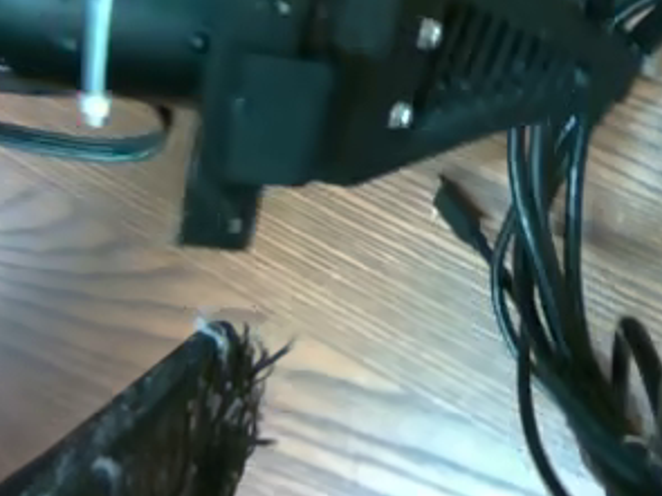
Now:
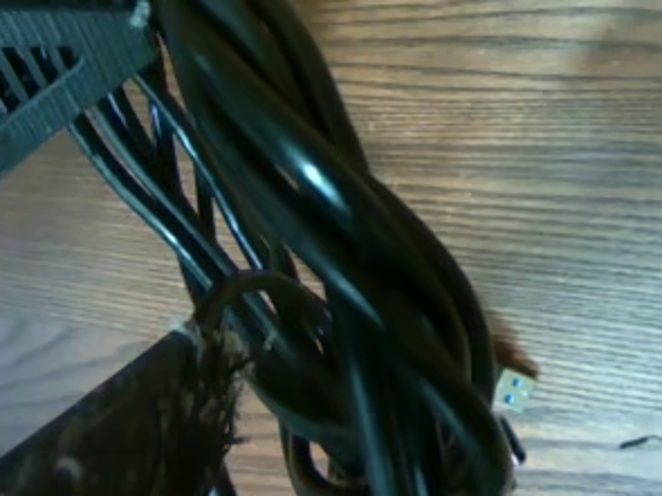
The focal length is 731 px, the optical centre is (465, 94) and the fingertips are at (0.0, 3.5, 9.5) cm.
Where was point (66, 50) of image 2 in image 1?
[584, 67]
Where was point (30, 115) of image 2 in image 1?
[532, 104]
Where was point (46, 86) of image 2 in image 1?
[549, 86]
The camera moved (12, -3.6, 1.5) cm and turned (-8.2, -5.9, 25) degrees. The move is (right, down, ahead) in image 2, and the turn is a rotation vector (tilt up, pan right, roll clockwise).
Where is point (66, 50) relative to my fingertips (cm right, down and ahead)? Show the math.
Same point in image 1: (584, 67)
Lens distortion: small
Corrected for the turn = (584, 67) rotated by (8.2, 5.9, -25) degrees = (617, -104)
Parallax in x = 617 - 66 = 551 px
Pixels from centre = 617 - 465 = 152 px
Depth = (focal length · move right - pixels from centre · move ahead) / parallax = (731 · 12 - 152 · 1.5) / 551 = (8772 - 228) / 551 = 8544 / 551 = 15.5 cm
Right of the camera = (x - centre x) · depth / focal length = (66 - 465) · 15.5 / 731 = -8.5 cm
Down from the camera = (y - centre y) · depth / focal length = (50 - 94) · 15.5 / 731 = -0.9 cm
Offset = (right, down, depth) - fingertips = (-8.5, -0.9, 15.5) - (0.0, 3.5, 9.5) = (-8.5, -4.4, 6.0) cm
Would closing now pinch that exact spot? no
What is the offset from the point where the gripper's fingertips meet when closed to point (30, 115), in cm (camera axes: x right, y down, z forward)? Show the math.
Same point in image 1: (532, 104)
Lens distortion: small
Corrected for the turn = (532, 104) rotated by (8.2, 5.9, -25) degrees = (583, -45)
Parallax in x = 583 - 30 = 553 px
Pixels from centre = 583 - 465 = 118 px
Depth = (focal length · move right - pixels from centre · move ahead) / parallax = (731 · 12 - 118 · 1.5) / 553 = (8772 - 177) / 553 = 8595 / 553 = 15.5 cm
Right of the camera = (x - centre x) · depth / focal length = (30 - 465) · 15.5 / 731 = -9.2 cm
Down from the camera = (y - centre y) · depth / focal length = (115 - 94) · 15.5 / 731 = 0.4 cm
Offset = (right, down, depth) - fingertips = (-9.2, 0.4, 15.5) - (0.0, 3.5, 9.5) = (-9.2, -3.1, 6.0) cm
Would closing now pinch that exact spot? no
